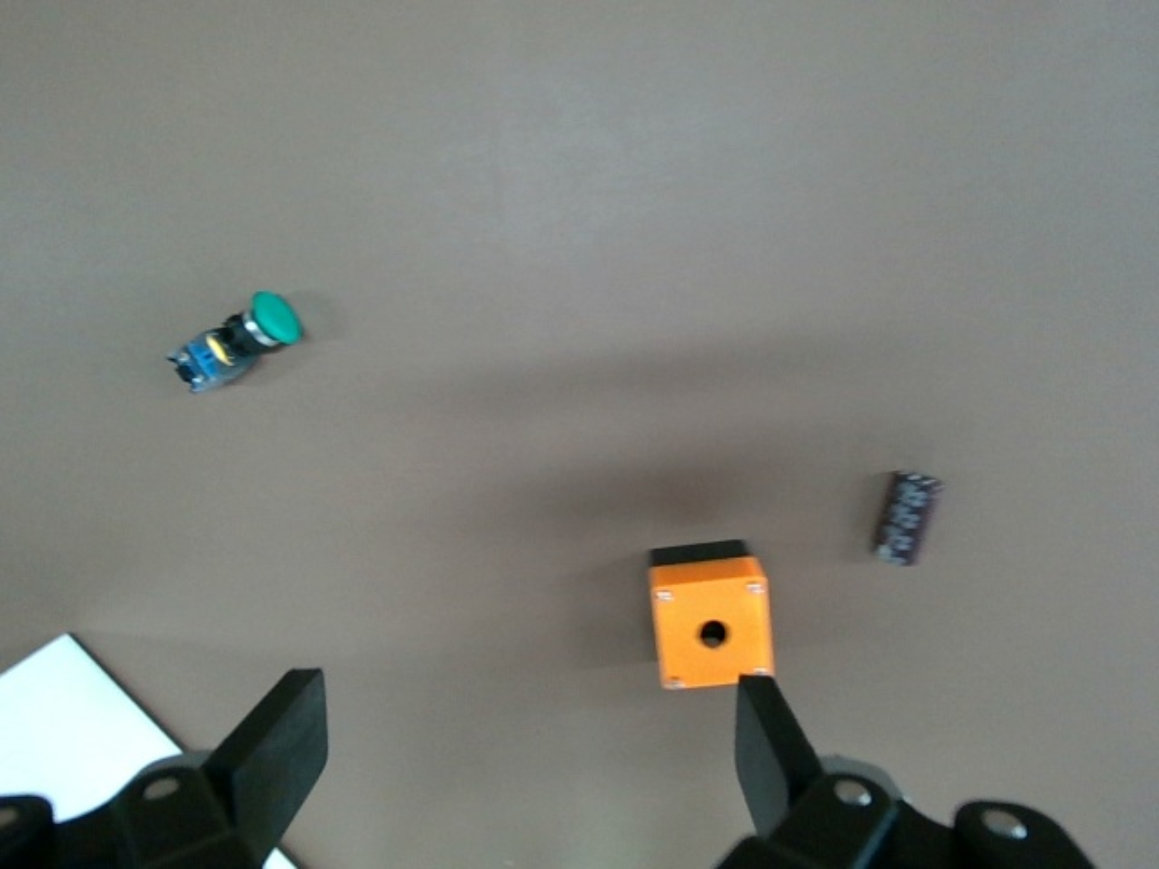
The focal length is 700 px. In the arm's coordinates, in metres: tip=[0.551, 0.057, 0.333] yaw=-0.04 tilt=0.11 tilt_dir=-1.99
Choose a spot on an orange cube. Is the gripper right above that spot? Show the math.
Orange cube: at (708, 620)
Where the gripper would land: (583, 416)
Offset right in the picture ≈ 0.082 m
Offset up in the picture ≈ -0.127 m
Picture right, in the arm's axes = (cos(yaw), sin(yaw)) = (cos(-0.04), sin(-0.04)) = (0.999, -0.040)
Picture up, in the arm's axes = (-sin(yaw), cos(yaw)) = (0.040, 0.999)
Move = offset right × picture right + offset up × picture up = 0.082 × (0.999, -0.040) + (-0.127) × (0.040, 0.999) = (0.077, -0.130) m
Goal = tip + move = (0.551, 0.057) + (0.077, -0.130) = (0.628, -0.073) m
Length of the move = √(0.077² + (-0.130)²) = 0.151 m
Lined up (within 0.02 m)? 0.151 ≥ 0.02, so no
